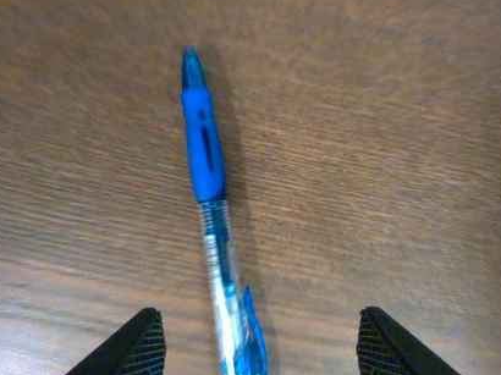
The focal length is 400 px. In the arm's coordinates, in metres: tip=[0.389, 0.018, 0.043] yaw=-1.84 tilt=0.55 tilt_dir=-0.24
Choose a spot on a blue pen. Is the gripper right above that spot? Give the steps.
Blue pen: at (238, 334)
Spot straight below the gripper: (265, 292)
Error right in the image ≈ -0.009 m
Error up in the image ≈ -0.013 m
Image right, in the arm's axes = (cos(yaw), sin(yaw)) = (cos(-1.84), sin(-1.84)) = (-0.266, -0.964)
Image up, in the arm's axes = (-sin(yaw), cos(yaw)) = (0.964, -0.266)
Move = error right × image right + error up × image up = -0.009 × (-0.266, -0.964) + (-0.013) × (0.964, -0.266) = (-0.010, 0.012) m
New position = tip + move = (0.389, 0.018) + (-0.010, 0.012) = (0.379, 0.030) m
Length of the move = √((-0.010)² + 0.012²) = 0.016 m
Lined up (within 0.02 m)? 0.016 < 0.02, so yes
